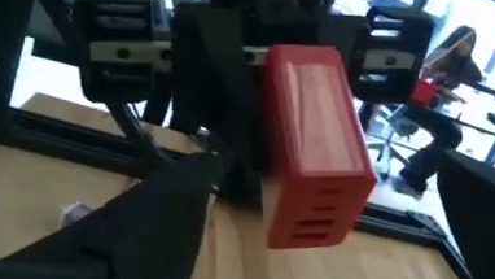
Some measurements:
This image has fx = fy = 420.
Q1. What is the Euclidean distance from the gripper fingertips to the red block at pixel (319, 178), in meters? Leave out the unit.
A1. 0.012

